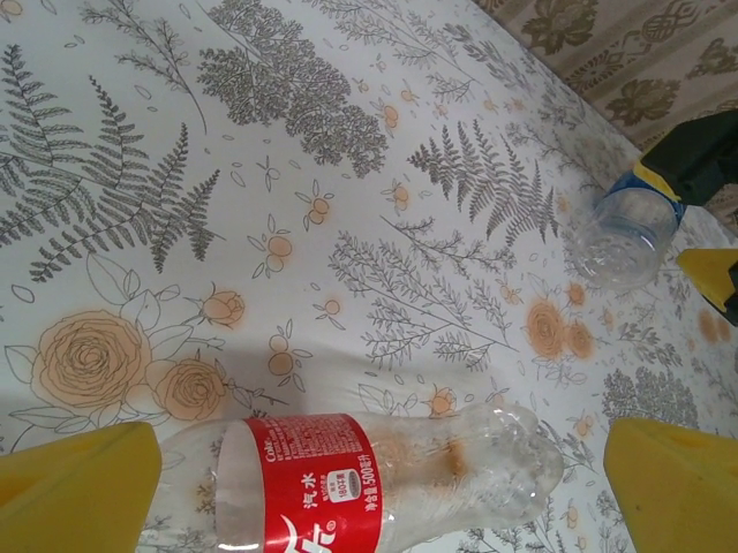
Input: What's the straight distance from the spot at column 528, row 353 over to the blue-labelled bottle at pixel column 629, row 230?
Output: 151 mm
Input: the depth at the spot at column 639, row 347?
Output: 405 mm
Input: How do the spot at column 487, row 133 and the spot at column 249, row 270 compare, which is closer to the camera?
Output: The spot at column 249, row 270
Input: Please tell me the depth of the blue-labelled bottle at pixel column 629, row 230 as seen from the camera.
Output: 379 mm
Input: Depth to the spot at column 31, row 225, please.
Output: 181 mm
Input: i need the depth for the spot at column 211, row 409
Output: 201 mm
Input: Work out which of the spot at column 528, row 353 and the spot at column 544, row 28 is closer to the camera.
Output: The spot at column 528, row 353
